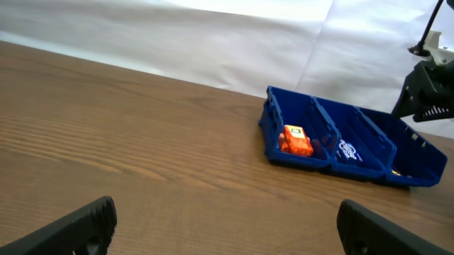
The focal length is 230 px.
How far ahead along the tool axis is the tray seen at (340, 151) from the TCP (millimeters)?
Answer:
approximately 284 millimeters
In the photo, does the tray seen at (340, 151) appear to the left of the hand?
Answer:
no
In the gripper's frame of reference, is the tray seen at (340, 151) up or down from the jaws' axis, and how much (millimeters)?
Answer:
144 millimeters down
